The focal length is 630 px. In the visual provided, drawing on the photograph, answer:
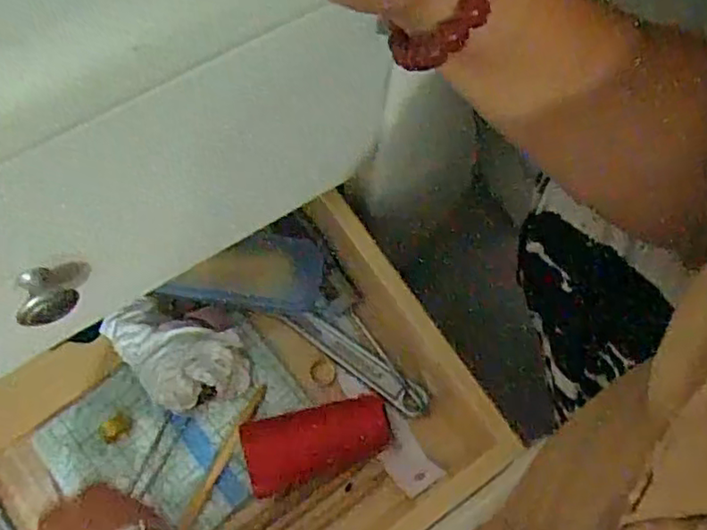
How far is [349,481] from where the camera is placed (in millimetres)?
445

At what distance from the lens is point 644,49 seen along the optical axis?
0.223 m

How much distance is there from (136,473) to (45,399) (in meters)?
0.087

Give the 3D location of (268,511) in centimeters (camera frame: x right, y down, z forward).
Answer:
(-5.9, 17.1, 43.5)

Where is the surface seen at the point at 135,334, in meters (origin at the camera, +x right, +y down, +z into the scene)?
(-0.152, 0.048, 0.436)

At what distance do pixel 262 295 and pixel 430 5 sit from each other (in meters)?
0.308

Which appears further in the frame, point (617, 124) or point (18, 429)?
point (18, 429)

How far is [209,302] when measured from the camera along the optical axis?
46.2 centimetres

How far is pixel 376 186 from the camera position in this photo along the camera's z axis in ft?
1.302

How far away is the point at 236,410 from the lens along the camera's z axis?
0.459m

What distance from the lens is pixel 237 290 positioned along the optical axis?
1.526 ft

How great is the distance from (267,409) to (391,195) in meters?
0.186

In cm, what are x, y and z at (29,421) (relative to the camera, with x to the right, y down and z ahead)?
(-23.2, 11.2, 44.9)

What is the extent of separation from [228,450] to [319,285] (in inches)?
5.33

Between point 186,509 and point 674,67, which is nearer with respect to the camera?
point 674,67

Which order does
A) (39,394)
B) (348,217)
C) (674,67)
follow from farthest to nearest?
(39,394)
(348,217)
(674,67)

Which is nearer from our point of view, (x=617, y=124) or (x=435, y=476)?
(x=617, y=124)

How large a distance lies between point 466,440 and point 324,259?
0.166 metres

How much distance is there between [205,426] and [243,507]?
62mm

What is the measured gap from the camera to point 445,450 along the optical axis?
446 millimetres

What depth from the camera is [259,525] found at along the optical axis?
432 mm

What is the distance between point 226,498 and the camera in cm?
43.5

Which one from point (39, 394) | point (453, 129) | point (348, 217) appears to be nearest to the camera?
point (453, 129)
